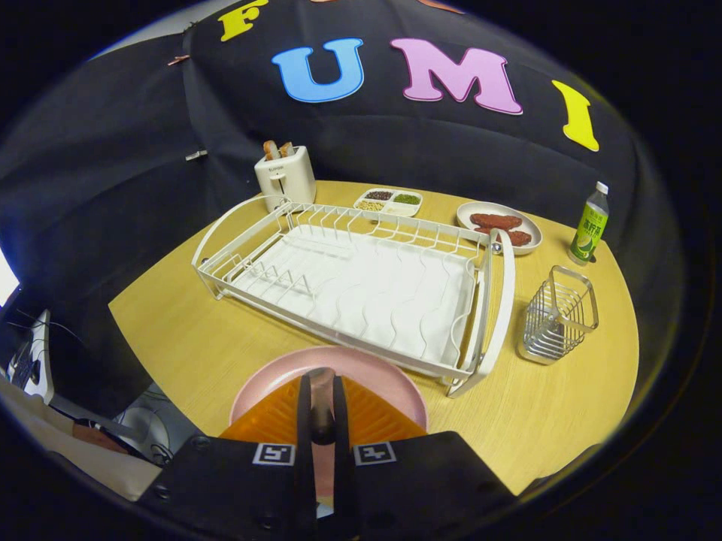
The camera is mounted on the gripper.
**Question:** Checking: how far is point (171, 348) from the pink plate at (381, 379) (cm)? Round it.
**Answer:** 33cm

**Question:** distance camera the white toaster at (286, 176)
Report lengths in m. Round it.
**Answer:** 0.51m

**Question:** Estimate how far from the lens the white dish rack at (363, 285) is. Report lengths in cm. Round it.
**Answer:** 37cm

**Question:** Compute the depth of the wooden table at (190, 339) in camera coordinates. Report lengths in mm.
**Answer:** 307mm

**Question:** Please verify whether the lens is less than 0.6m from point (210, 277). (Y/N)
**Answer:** Y

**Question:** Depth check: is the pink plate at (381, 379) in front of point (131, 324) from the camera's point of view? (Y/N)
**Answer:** Y

